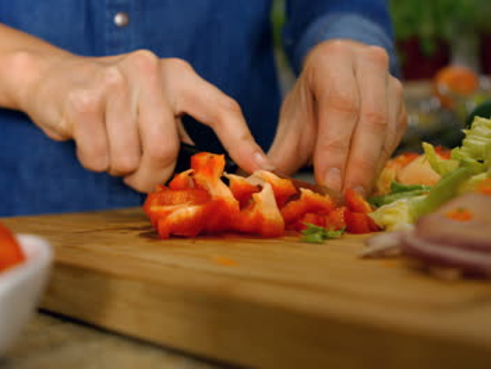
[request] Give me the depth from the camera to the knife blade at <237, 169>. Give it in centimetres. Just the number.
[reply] 71.0
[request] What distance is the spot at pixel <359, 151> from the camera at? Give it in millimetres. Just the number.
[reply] 711
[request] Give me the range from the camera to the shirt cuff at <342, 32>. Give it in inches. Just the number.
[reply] 32.8
